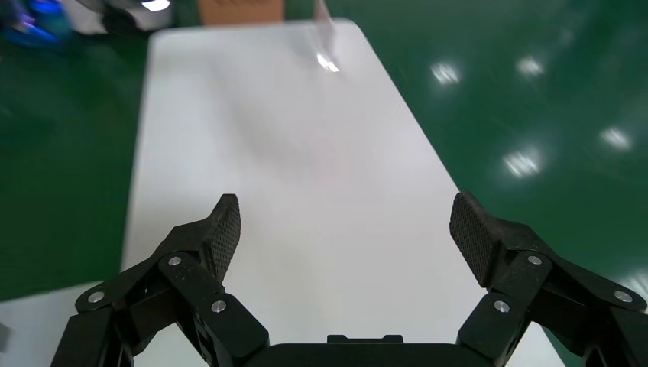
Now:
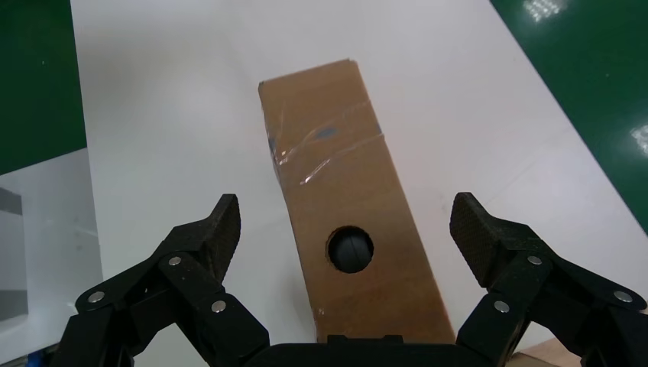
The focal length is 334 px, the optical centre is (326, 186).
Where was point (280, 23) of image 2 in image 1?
[297, 219]
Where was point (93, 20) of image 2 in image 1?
[139, 196]
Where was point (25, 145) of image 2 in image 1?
[18, 258]
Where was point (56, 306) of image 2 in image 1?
out of view
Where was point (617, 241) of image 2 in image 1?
out of view
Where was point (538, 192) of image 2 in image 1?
out of view
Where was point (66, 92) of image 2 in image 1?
[77, 210]
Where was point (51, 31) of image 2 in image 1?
[81, 154]
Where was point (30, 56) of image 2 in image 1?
[54, 173]
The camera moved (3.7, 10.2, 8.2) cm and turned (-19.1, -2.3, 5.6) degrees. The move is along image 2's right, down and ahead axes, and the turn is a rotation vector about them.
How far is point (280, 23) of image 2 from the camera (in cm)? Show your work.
Same point in image 1: (297, 219)
Lens distortion: small
Without the rotation = (297, 219) rotated by (19.1, 2.3, -5.6) degrees = (308, 108)
Shift in y = 108 − 23 = 85 px
Pixels from centre = 108 − 186 = -78 px
Depth = (focal length × move down − pixels from centre × move ahead) / shift = (334 × 10.2 − (-78) × 8.2) / 85 = (3406.8 − (-639.6)) / 85 = 4046.4 / 85 = 47.6 cm
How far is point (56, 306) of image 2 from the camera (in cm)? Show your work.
Same point in image 1: out of view, so can't triangulate
Depth ≈ 65.0 cm
